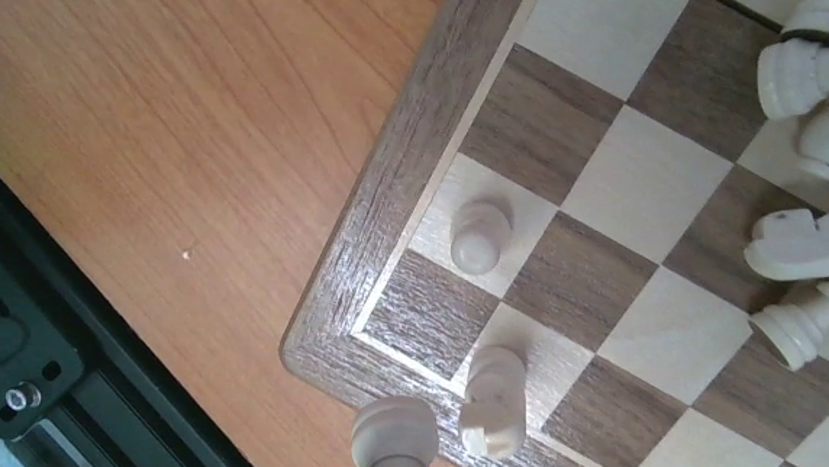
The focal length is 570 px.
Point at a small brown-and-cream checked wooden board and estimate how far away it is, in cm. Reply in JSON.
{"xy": [612, 129], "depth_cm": 14.1}
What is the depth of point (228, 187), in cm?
19.4
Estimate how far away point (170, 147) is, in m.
0.193
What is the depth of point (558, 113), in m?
0.142
